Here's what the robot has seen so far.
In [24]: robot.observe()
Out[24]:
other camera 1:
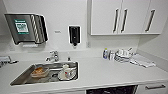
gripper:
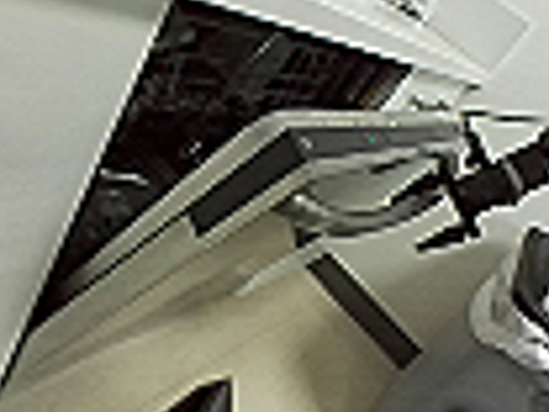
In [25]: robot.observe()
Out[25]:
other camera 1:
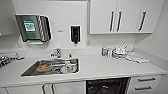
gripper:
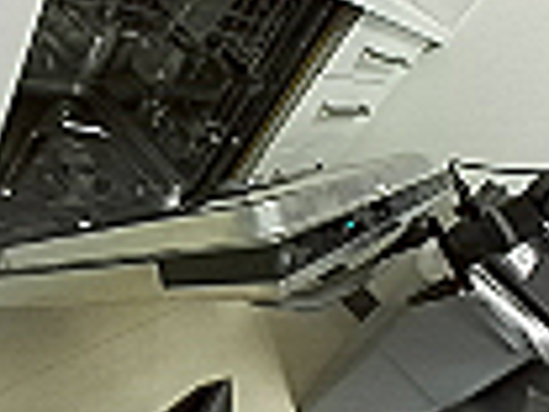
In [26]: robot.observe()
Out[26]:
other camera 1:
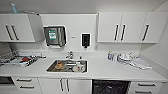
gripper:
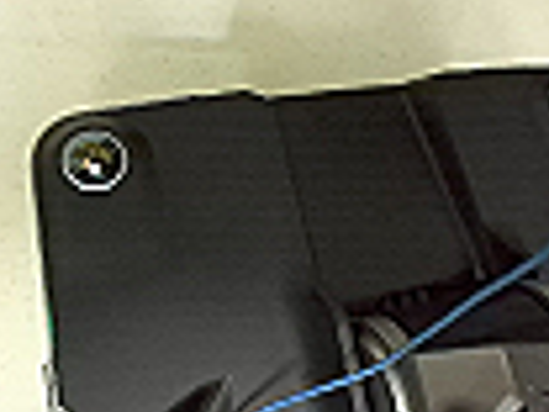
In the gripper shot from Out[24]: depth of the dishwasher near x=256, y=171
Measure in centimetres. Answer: 42.0 centimetres
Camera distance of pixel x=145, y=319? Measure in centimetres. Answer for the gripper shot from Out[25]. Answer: 121.7 centimetres
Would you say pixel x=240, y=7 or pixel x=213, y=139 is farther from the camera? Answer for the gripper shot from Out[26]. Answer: Pixel x=240, y=7
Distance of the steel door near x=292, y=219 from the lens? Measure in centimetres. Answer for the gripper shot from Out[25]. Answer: 42.4 centimetres
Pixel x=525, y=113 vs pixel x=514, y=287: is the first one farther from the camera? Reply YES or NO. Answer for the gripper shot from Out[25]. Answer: YES
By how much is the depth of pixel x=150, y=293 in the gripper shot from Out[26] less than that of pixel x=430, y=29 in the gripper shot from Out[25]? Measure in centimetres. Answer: 75.7 centimetres
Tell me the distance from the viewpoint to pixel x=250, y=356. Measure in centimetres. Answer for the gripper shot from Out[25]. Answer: 131.7 centimetres
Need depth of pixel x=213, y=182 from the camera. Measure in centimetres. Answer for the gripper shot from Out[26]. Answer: 44.6 centimetres
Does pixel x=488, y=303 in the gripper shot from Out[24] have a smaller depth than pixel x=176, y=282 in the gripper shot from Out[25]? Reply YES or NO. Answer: NO
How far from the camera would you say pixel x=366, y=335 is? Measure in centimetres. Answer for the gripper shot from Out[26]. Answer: 37.0 centimetres
